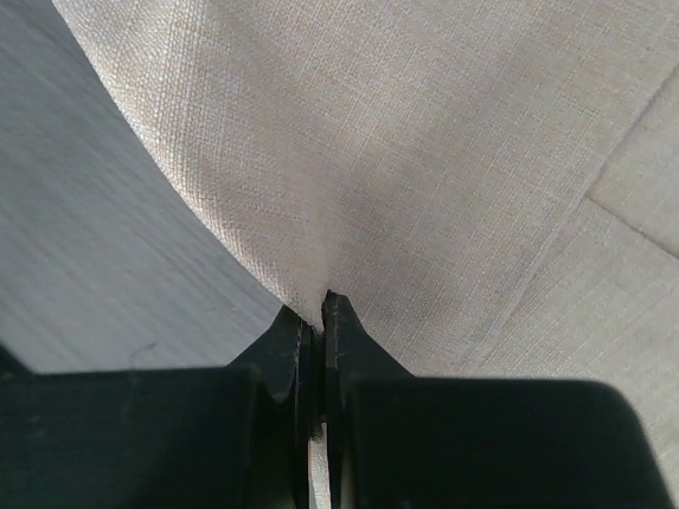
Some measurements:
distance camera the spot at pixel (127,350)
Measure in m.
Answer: About 0.222 meters from the camera.
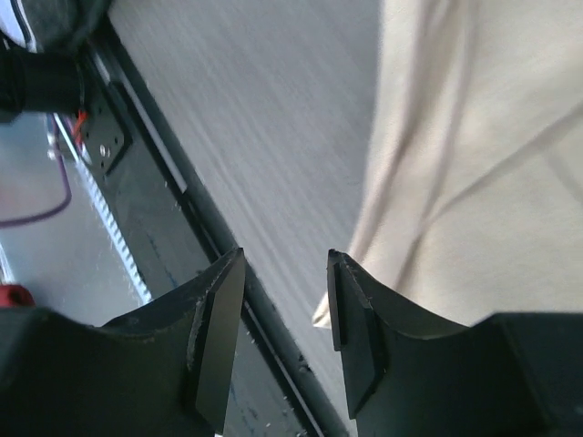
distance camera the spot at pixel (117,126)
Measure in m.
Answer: About 0.357 meters from the camera.
